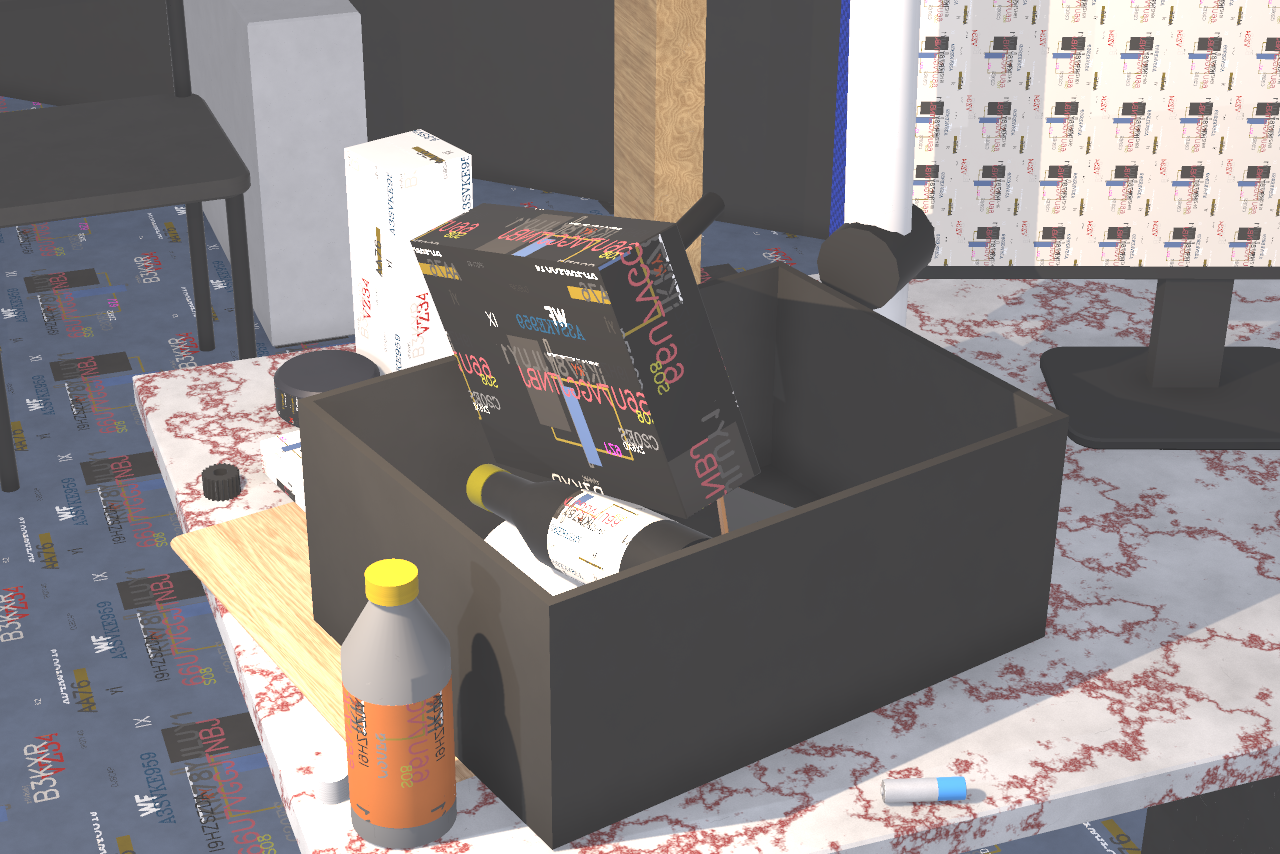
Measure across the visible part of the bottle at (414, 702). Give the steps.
True size ~ 6.2 cm
Endpoints: (344, 706), (452, 701)
Size in pixels = sqrt((452 - 344)**2 + (706 - 701)**2) = 108 px
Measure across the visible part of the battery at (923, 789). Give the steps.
True size ~ 5.2 cm
Endpoints: (880, 791), (966, 788)
Size in pixels = sqrt((966 - 880)**2 + (791 - 788)**2) = 86 px
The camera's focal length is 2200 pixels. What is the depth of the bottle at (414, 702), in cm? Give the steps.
Depth = focal length * true size / size in pixels = 2200 * 6.2 / 108 = 126.3 cm
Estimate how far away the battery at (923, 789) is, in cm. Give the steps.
Depth = focal length * true size / size in pixels = 2200 * 5.2 / 86 = 133.0 cm
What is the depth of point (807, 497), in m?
1.656
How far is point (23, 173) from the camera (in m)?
3.274
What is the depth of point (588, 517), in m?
1.369
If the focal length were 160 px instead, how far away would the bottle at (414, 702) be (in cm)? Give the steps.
Depth = focal length * true size / size in pixels = 160 * 6.2 / 108 = 9.2 cm
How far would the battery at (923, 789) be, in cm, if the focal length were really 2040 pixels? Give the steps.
Depth = focal length * true size / size in pixels = 2040 * 5.2 / 86 = 123.3 cm
